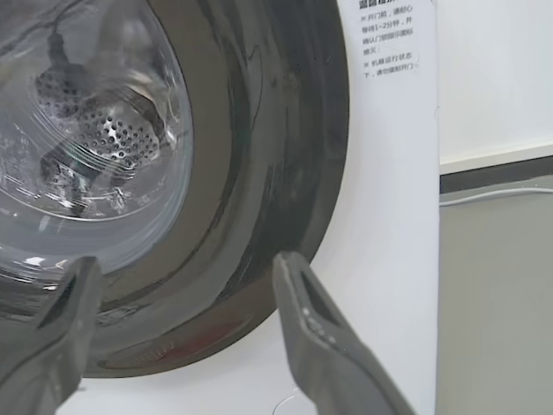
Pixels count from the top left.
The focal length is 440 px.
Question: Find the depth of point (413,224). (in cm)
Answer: The range from the camera to point (413,224) is 29.5 centimetres.

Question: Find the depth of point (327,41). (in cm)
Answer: The range from the camera to point (327,41) is 21.8 centimetres.

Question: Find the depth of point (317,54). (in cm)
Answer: The range from the camera to point (317,54) is 22.1 centimetres.

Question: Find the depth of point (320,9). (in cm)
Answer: The range from the camera to point (320,9) is 21.0 centimetres.

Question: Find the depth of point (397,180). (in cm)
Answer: The range from the camera to point (397,180) is 27.8 centimetres.

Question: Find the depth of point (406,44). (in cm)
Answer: The range from the camera to point (406,44) is 23.7 centimetres.

